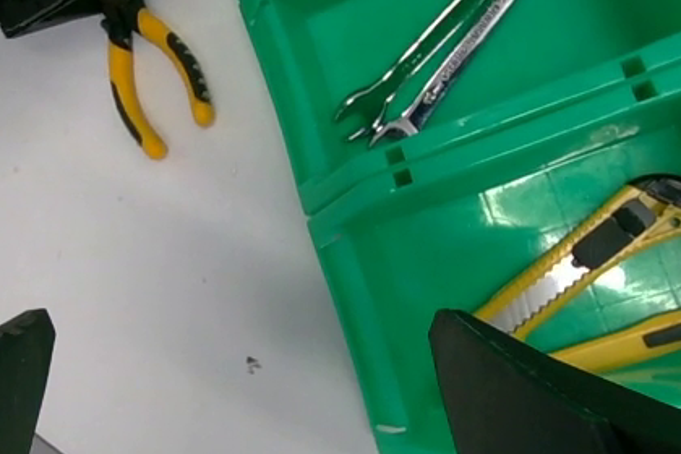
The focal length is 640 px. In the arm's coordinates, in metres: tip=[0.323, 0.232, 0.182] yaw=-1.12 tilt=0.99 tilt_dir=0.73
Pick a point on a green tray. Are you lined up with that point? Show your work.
Green tray: at (436, 244)
Where the gripper would land if it went straight down: (378, 302)
Offset right in the picture: about 0.023 m
Offset up in the picture: about 0.028 m
Picture right, in the arm's axes = (cos(yaw), sin(yaw)) = (cos(-1.12), sin(-1.12)) = (0.436, -0.900)
Picture up, in the arm's axes = (-sin(yaw), cos(yaw)) = (0.900, 0.436)
Move = offset right * picture right + offset up * picture up = 0.023 * (0.436, -0.900) + 0.028 * (0.900, 0.436) = (0.035, -0.008) m
Target = tip + move = (0.323, 0.232) + (0.035, -0.008) = (0.358, 0.224) m
Distance to move = sqrt(0.035^2 + (-0.008)^2) = 0.036 m
Lined up (within 0.02 m)? 0.036 >= 0.02, so no
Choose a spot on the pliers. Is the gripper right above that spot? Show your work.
Pliers: at (127, 18)
Where the gripper would land if it went straight down: (378, 302)
Offset right in the picture: about -0.149 m
Offset up in the picture: about 0.169 m
Picture right, in the arm's axes = (cos(yaw), sin(yaw)) = (cos(-1.12), sin(-1.12)) = (0.436, -0.900)
Picture up, in the arm's axes = (-sin(yaw), cos(yaw)) = (0.900, 0.436)
Move = offset right * picture right + offset up * picture up = -0.149 * (0.436, -0.900) + 0.169 * (0.900, 0.436) = (0.087, 0.208) m
Target = tip + move = (0.323, 0.232) + (0.087, 0.208) = (0.410, 0.440) m
Distance to move = sqrt(0.087^2 + 0.208^2) = 0.225 m
Lined up (within 0.02 m)? 0.225 >= 0.02, so no
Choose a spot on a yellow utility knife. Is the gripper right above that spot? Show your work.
Yellow utility knife: at (659, 208)
Where the gripper would land if it went straight down: (378, 302)
Offset right in the picture: about 0.119 m
Offset up in the picture: about 0.039 m
Picture right, in the arm's axes = (cos(yaw), sin(yaw)) = (cos(-1.12), sin(-1.12)) = (0.436, -0.900)
Picture up, in the arm's axes = (-sin(yaw), cos(yaw)) = (0.900, 0.436)
Move = offset right * picture right + offset up * picture up = 0.119 * (0.436, -0.900) + 0.039 * (0.900, 0.436) = (0.087, -0.090) m
Target = tip + move = (0.323, 0.232) + (0.087, -0.090) = (0.410, 0.142) m
Distance to move = sqrt(0.087^2 + (-0.090)^2) = 0.125 m
Lined up (within 0.02 m)? 0.125 >= 0.02, so no
